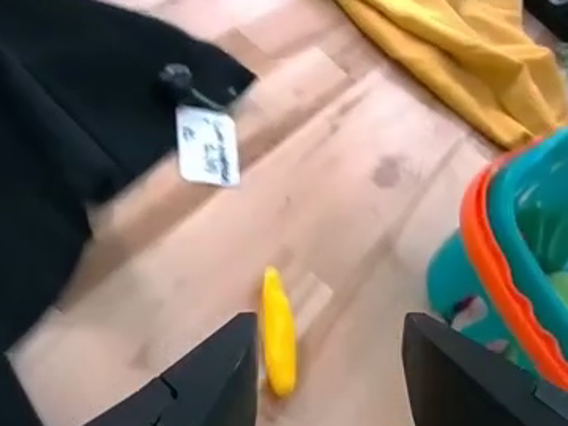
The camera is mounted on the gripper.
Q1. aim check on the yellow banana at (278, 333), tolerance 2in
Answer in JSON.
A1. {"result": false}

Q2. Compute the depth of the yellow banana at (278, 333) in camera coordinates. Use inches. Answer in JSON.
A2. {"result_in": 10.0}

